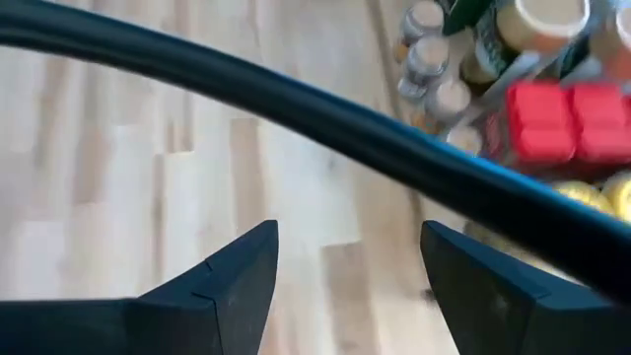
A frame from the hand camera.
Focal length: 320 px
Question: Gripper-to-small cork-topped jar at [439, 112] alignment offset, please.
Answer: 9.3 cm to the right, 1.2 cm up

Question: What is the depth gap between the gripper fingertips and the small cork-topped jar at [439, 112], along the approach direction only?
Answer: 18.7 cm

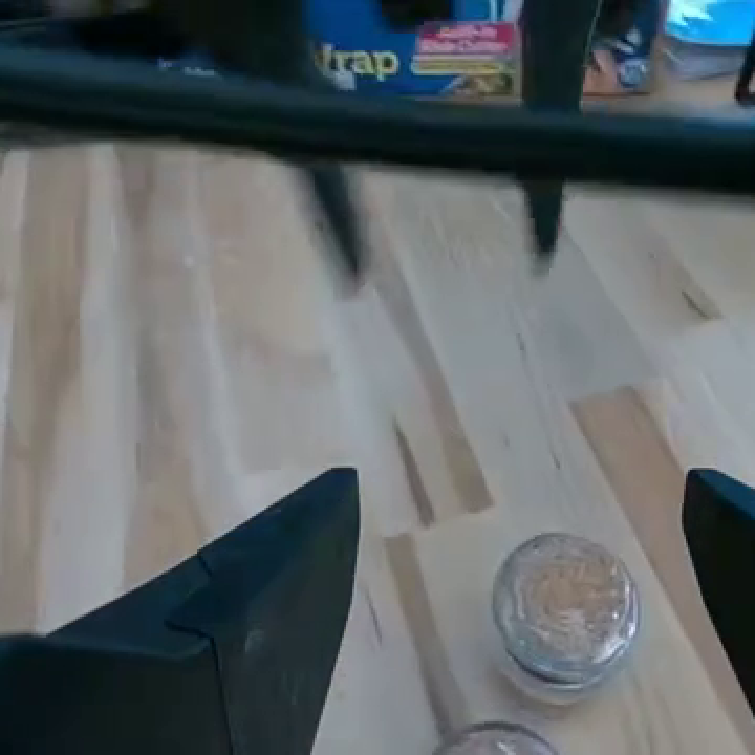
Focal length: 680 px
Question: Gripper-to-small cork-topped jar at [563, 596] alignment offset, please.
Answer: 2.2 cm to the right, 8.7 cm down

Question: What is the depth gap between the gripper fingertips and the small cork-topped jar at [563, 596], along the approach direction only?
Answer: 8.6 cm

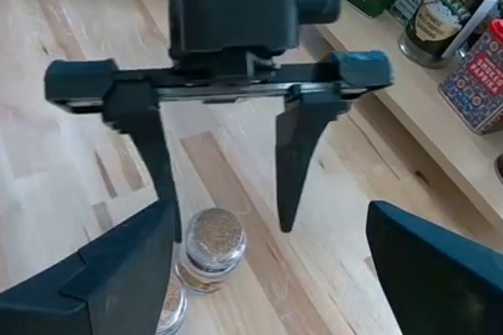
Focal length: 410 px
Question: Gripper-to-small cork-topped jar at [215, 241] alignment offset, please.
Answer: 2.2 cm to the left, 8.2 cm down

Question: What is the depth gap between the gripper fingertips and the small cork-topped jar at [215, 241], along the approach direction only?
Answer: 11.2 cm

